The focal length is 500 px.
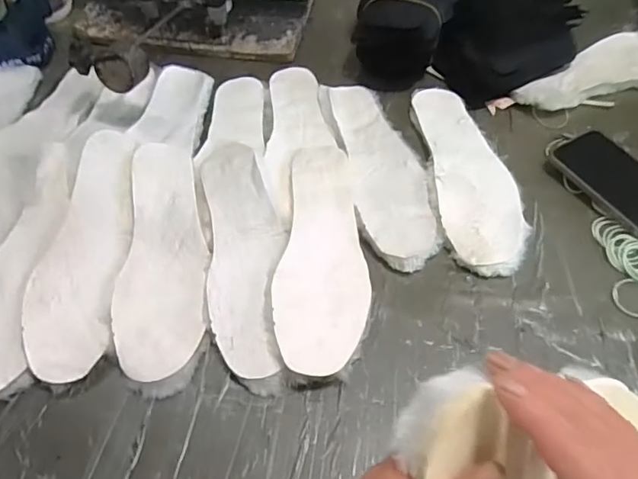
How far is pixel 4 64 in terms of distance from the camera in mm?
690

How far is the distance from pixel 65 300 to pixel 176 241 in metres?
0.116

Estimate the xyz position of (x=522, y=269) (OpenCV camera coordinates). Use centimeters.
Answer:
(20.4, 3.0, 50.1)

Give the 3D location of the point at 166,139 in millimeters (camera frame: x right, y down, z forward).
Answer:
(-186, -121, 608)

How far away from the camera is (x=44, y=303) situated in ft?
1.493

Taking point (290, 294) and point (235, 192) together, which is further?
point (235, 192)

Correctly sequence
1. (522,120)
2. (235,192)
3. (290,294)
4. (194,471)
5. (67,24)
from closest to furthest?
(194,471) → (290,294) → (235,192) → (522,120) → (67,24)

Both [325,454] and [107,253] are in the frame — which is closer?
[325,454]

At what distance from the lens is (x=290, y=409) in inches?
16.71

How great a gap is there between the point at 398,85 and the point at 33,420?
57.4cm

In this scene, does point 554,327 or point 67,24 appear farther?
point 67,24

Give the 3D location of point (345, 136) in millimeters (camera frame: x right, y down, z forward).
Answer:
(32, -123, 597)

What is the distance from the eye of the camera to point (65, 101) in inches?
25.73

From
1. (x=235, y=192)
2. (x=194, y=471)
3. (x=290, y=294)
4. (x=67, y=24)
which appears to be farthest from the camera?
(x=67, y=24)

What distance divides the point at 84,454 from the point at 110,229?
21.5 cm

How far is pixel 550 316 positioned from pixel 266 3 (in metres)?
0.630

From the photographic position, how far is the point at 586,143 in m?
0.574

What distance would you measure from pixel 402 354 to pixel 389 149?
24.5 cm

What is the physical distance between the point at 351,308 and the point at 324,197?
131mm

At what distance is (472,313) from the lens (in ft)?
1.563

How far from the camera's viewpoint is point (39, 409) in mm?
425

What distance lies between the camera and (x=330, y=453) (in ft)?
1.326

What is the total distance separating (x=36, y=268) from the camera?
46.9cm
